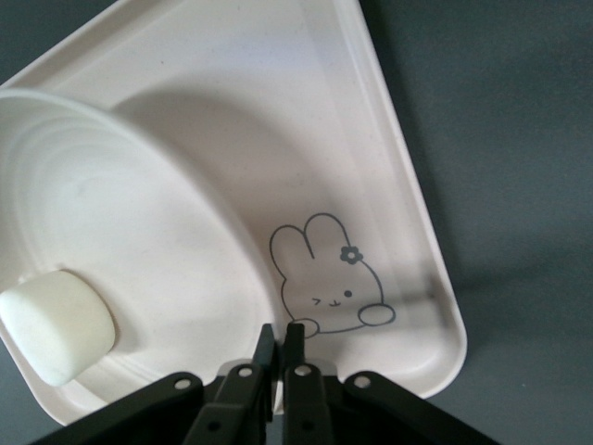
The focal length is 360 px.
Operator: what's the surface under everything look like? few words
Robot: plain dark grey surface
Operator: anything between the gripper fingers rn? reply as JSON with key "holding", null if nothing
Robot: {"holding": null}
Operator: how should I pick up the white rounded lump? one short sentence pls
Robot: Grip it gently by its sides, since it may be soft, and lift straight up so you don't hit the rim.
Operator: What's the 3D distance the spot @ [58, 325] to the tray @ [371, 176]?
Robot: 166 millimeters
